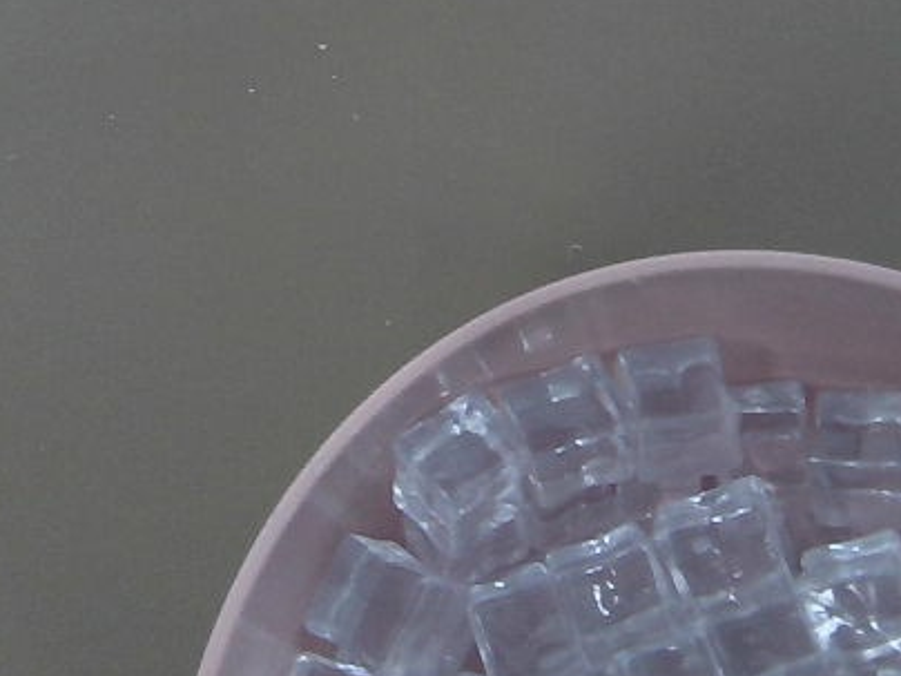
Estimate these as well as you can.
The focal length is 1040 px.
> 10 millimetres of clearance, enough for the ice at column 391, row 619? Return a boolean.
false
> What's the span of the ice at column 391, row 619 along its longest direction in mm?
34 millimetres.
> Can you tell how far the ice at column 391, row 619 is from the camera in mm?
It's about 210 millimetres away.
